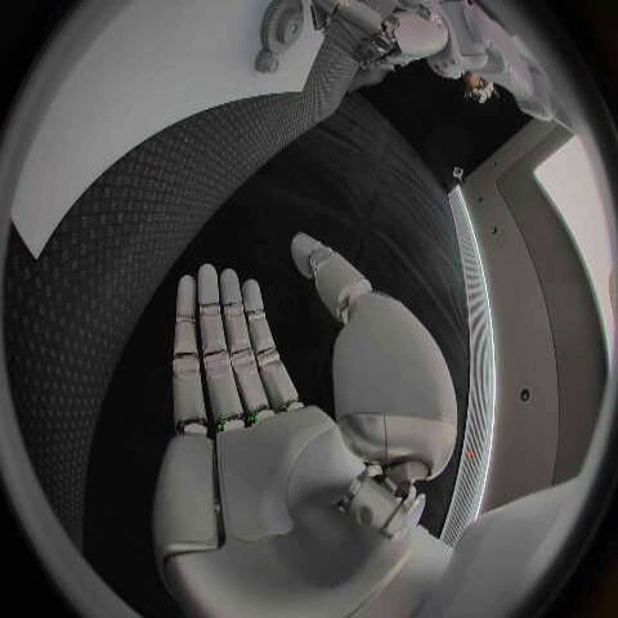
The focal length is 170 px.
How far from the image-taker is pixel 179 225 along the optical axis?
0.168 meters

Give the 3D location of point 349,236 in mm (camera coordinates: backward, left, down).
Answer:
(-789, -215, -277)

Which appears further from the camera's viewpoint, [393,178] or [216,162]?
[393,178]

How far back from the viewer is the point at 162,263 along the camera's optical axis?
0.545 ft

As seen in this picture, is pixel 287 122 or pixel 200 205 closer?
pixel 200 205

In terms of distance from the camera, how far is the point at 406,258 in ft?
3.038

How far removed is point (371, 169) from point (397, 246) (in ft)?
1.636

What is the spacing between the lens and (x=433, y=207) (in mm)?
1289

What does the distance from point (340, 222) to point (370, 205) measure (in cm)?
28.2

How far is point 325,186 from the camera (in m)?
0.801

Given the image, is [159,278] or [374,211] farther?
[374,211]

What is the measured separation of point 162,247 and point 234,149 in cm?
13.9

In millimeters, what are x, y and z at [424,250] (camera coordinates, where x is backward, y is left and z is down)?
(-1032, -845, -328)

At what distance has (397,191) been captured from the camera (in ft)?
3.518

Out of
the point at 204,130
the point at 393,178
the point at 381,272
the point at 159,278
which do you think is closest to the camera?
the point at 204,130

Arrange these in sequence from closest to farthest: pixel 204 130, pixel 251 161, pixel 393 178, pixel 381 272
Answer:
pixel 204 130 → pixel 251 161 → pixel 381 272 → pixel 393 178

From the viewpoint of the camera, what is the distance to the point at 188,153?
12.4 cm

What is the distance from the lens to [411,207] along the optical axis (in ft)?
3.599

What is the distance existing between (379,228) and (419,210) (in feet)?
2.063

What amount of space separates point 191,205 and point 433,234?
5.205 feet

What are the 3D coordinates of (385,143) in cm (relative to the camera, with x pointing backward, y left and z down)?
(-123.5, -75.2, -122.5)

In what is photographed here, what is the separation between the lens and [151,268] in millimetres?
149

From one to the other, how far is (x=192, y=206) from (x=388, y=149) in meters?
1.718
